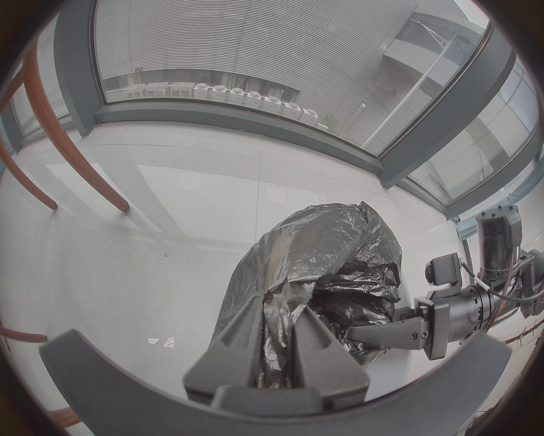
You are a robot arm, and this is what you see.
Of the two, the spot at pixel x=204, y=178 and the spot at pixel x=303, y=146, the farther is the spot at pixel x=303, y=146.
The z-distance from the camera to the spot at pixel x=351, y=197 is 54cm.
From the look of it, the spot at pixel x=144, y=197 is 30cm from the camera.
In the comparison between the spot at pixel x=183, y=253 and the spot at pixel x=271, y=169, the closer to the camera is the spot at pixel x=183, y=253.
In this image, the depth of the spot at pixel x=252, y=199 is roughly 39cm.
The vector from the spot at pixel x=144, y=197 to the spot at pixel x=183, y=253 has a length of 19cm.
